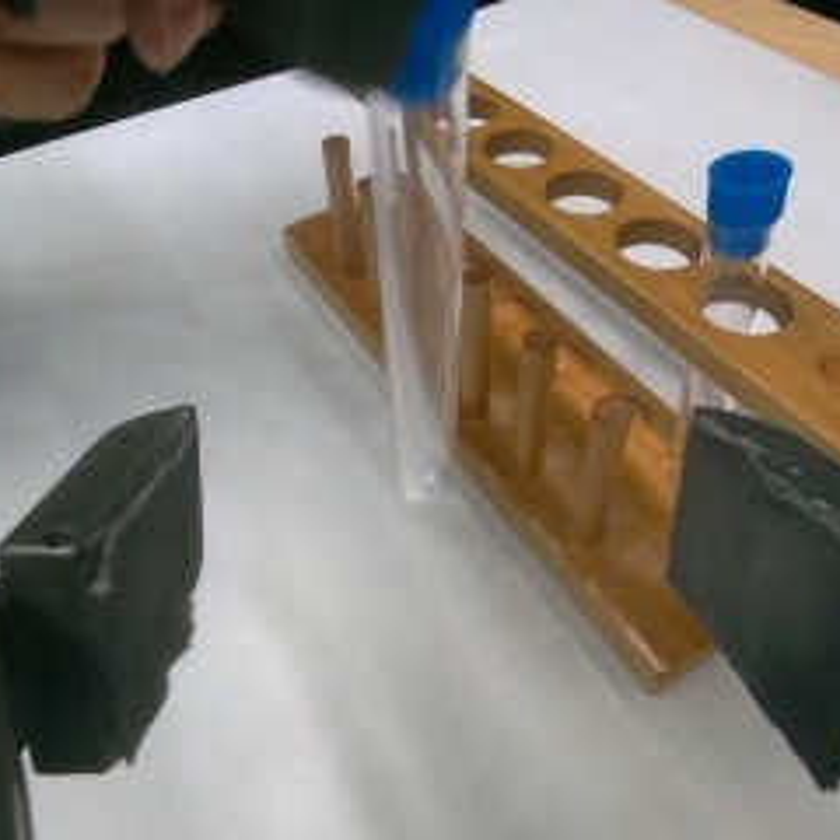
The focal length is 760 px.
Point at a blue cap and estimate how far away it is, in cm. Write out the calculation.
Position in the image: (747, 173)
Edge pixels: (750, 152), (750, 225)
Span in pixels = 225 - 152 = 73 px
Physical span ≈ 1.6 cm
Distance from the camera = focal length * physical span / span in pixels = 760 * 1.6 / 73 = 16.7 cm
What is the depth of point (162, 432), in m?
0.089
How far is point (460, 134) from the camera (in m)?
0.110
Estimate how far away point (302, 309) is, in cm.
33.0
